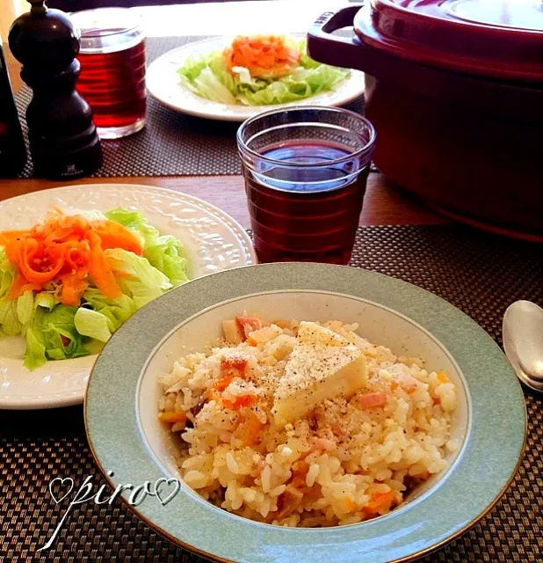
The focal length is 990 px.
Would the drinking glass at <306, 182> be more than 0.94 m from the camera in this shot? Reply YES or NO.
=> NO
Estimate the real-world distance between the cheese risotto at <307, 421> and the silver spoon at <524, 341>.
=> 0.155 m
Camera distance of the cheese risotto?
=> 0.452 m
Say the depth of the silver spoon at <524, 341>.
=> 0.541 m
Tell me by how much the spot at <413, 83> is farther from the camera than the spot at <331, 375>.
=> 0.141 m
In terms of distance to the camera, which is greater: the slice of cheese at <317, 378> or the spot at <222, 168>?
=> The spot at <222, 168>
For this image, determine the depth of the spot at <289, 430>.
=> 0.447 m
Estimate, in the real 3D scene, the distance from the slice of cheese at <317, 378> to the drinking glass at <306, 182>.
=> 0.153 m
